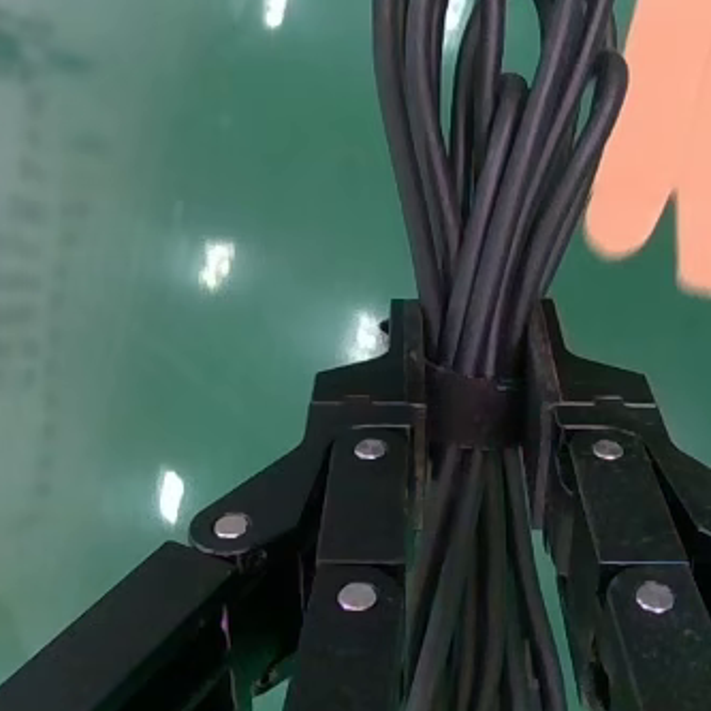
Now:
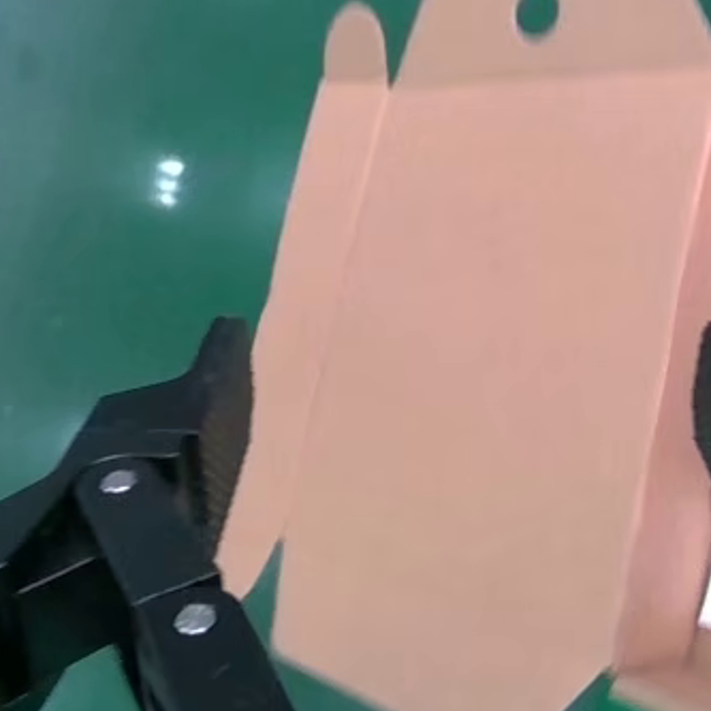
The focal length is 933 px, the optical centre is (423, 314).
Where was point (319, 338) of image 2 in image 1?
[704, 4]
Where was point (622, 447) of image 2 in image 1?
out of view
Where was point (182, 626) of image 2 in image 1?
on the gripper
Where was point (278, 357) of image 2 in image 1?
[653, 30]
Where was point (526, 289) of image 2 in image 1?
out of view
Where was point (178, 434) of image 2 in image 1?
on the gripper
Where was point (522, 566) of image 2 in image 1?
out of view
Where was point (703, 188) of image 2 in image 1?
out of view
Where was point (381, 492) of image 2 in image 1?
out of view
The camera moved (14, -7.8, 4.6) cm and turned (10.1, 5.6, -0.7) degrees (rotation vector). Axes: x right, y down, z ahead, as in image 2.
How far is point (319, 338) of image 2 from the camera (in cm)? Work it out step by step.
Match in image 1: (704, 4)
Lens distortion: small
Without the rotation = (704, 4) rotated by (-10.1, -5.6, 0.7) degrees = (600, 186)
Disparity in x = 600 - 319 = 281 px
Pixels from centre = 600 - 423 = 177 px
Depth = (focal length × move right - pixels from centre × move ahead) / disparity = (933 × 14 - 177 × 4.6) / 281 = (13062 - 814.2) / 281 = 12247.8 / 281 = 43.6 cm
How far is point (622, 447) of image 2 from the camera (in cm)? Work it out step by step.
Match in image 1: out of view, so can't triangulate
Estimated depth ≈ 32.1 cm
